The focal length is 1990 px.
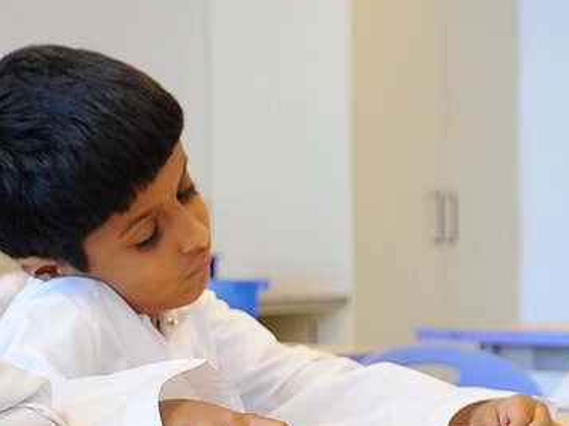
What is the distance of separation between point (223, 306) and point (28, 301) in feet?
0.92

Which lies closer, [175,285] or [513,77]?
[175,285]

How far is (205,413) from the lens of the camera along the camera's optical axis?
1.22m

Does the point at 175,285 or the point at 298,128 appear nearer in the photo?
the point at 175,285

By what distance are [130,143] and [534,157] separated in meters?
4.88

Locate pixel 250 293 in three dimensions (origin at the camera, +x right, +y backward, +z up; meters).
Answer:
(-0.05, -3.16, -0.13)

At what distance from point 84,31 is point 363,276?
3.44 feet

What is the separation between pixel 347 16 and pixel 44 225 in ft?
13.2

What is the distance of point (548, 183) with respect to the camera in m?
6.32

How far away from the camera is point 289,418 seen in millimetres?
1673

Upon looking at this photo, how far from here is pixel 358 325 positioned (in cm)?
564

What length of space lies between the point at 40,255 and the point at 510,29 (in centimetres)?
484

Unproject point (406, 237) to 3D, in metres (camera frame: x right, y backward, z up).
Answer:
(0.35, -5.84, -0.07)

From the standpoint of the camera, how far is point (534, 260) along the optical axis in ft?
20.8

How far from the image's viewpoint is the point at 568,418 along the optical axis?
64.5 inches

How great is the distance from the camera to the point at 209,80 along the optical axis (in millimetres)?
6028

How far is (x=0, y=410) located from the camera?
123cm

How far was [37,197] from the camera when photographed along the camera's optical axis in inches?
62.5

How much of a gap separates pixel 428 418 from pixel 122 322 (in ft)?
0.85

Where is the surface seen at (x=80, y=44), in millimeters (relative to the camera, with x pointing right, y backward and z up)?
(-576, -5576, 478)
